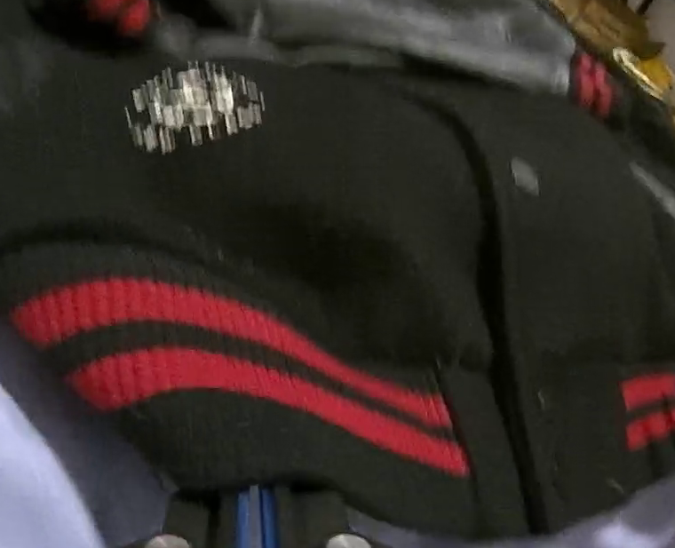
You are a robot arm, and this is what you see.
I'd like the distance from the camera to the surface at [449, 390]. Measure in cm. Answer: The surface at [449, 390] sits about 16.5 cm away.
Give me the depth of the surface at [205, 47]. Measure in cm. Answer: I'd estimate 30.4 cm.
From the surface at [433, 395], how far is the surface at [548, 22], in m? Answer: Around 0.417 m, point to point.
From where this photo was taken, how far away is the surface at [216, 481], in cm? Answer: Approximately 9.8 cm.
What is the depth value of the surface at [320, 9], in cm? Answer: It's about 38.3 cm away.
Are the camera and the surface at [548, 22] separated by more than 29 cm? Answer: yes
